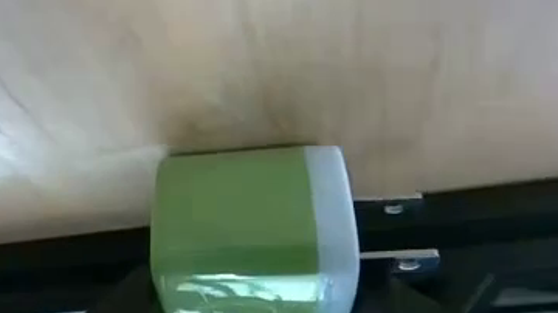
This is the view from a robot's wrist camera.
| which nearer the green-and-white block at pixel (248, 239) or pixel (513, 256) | The green-and-white block at pixel (248, 239). |
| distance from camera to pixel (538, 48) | 0.08 m. |
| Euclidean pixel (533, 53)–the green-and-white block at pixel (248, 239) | 0.05 m. |
